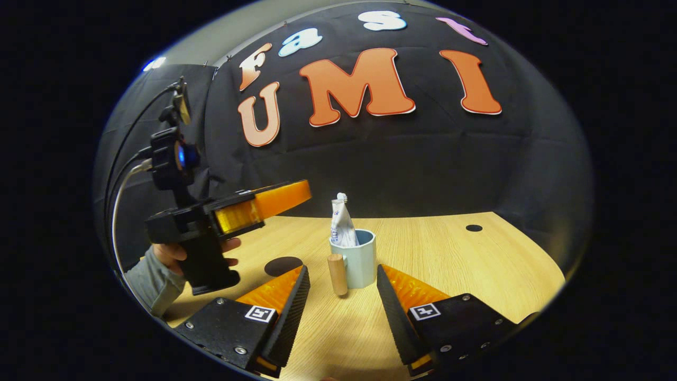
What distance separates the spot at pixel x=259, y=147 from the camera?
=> 69.4 centimeters.
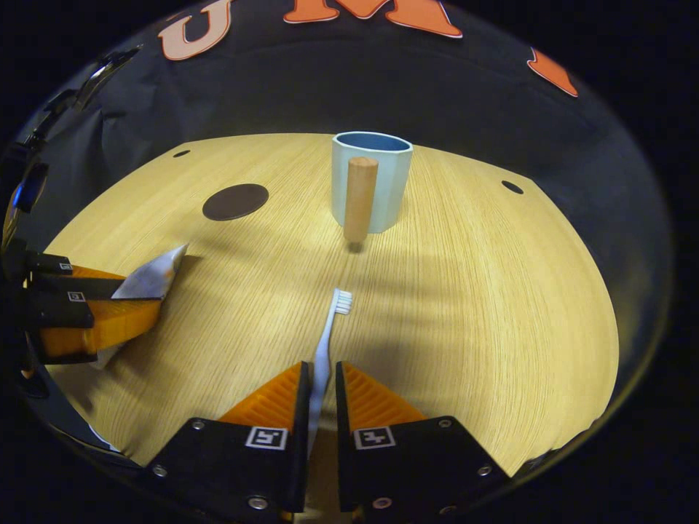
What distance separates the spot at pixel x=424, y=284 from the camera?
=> 19.9 centimeters.
